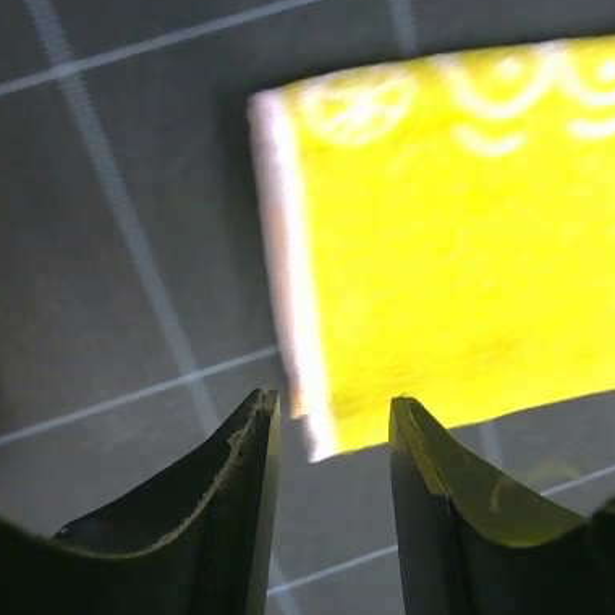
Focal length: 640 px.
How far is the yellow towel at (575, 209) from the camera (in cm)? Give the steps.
Actual span ≈ 12.7 cm
Endpoints: (549, 44), (605, 389)
Span in the image = √((605 − 549)² + (389 − 44)²) = 350 px
Depth = focal length × actual span ÷ span in the image = 640 × 12.7 ÷ 350 = 23.2 cm
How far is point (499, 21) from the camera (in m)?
0.21
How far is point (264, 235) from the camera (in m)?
0.22
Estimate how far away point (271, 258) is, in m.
0.22
